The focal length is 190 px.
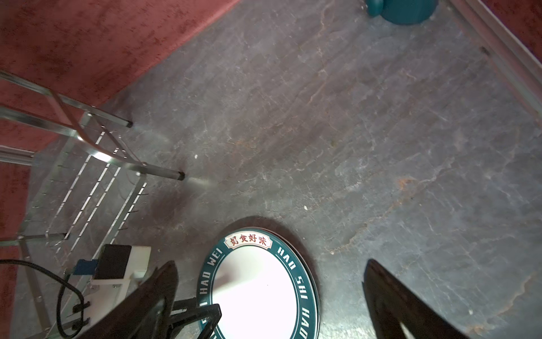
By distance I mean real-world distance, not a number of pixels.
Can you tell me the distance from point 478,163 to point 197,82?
47.3 cm

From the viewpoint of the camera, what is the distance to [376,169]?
0.841 feet

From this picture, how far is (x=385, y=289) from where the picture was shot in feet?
0.25

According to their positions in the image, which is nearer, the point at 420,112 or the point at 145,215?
the point at 420,112

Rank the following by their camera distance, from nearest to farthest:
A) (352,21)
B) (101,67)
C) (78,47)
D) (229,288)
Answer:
(229,288) < (352,21) < (78,47) < (101,67)

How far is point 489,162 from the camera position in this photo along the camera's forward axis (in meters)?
0.21

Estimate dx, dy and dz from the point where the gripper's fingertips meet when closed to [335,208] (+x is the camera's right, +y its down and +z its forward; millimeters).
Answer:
(95, 6, 171)

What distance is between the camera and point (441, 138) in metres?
0.24

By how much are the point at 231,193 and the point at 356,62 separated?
281 millimetres

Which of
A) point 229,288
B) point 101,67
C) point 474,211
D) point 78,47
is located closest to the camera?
point 474,211

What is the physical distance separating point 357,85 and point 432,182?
15.8 cm

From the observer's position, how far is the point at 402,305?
67 mm

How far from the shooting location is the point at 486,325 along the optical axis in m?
0.19

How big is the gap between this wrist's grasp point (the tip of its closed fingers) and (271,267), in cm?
19.1

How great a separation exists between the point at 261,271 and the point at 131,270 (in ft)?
0.52

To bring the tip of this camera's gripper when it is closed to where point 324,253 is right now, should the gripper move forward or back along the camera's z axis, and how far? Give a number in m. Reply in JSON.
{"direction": "forward", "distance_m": 0.164}

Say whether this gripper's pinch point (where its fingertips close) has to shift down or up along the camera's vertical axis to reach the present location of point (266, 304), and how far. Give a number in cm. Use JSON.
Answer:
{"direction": "down", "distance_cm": 13.1}

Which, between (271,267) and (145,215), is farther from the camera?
(145,215)

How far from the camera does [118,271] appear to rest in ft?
0.66

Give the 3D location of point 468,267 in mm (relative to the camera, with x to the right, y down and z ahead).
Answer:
(216, 104, 205)

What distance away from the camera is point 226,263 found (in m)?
0.29

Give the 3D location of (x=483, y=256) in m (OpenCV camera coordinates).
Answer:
(0.229, 0.091, 0.202)

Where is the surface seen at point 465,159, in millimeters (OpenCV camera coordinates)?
(232, -6, 224)

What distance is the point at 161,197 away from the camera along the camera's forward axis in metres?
0.39

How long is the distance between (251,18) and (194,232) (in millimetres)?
414

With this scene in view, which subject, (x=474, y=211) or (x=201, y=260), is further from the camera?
(x=201, y=260)

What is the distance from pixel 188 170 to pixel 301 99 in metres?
0.25
